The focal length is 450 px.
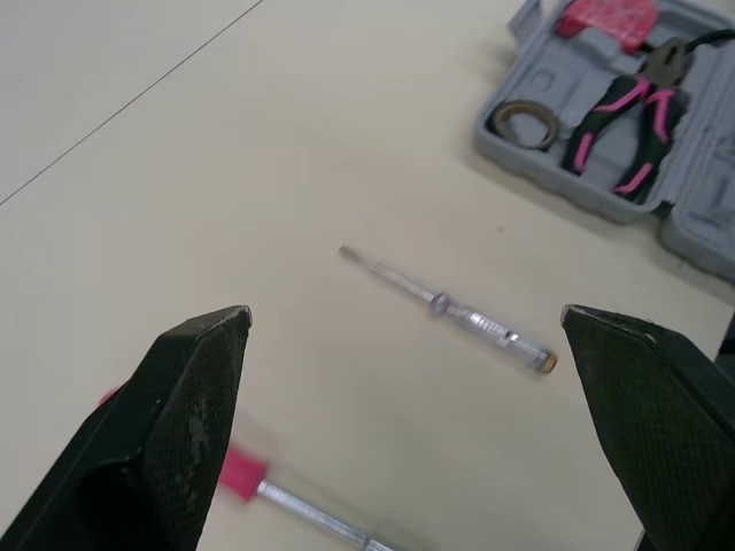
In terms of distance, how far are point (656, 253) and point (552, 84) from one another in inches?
5.33

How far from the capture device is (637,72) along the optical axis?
31.6 centimetres

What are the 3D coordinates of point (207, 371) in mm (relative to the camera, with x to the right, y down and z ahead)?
(-27, 15, 74)

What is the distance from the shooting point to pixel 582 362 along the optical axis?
0.308 feet

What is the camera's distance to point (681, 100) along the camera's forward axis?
29.7 cm

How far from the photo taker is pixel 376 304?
0.831ft

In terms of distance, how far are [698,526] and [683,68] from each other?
0.353 meters

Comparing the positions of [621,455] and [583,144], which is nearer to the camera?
[621,455]

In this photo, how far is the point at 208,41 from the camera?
342mm

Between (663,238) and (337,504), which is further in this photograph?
(663,238)

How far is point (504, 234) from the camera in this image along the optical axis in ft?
0.897

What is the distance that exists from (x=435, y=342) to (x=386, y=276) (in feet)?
0.154

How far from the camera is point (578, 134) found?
285mm

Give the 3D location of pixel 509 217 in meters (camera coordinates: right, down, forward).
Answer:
(0.086, -0.038, 0.278)

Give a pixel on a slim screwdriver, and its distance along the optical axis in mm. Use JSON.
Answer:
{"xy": [447, 309], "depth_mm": 249}

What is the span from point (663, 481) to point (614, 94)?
11.79 inches

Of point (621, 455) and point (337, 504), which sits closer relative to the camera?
point (621, 455)

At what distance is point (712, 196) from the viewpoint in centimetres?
27.7
